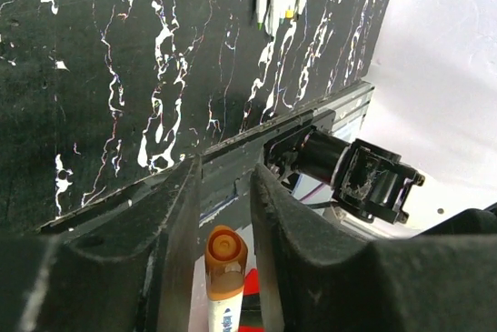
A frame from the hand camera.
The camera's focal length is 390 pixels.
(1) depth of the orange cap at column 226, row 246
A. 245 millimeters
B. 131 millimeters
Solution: B
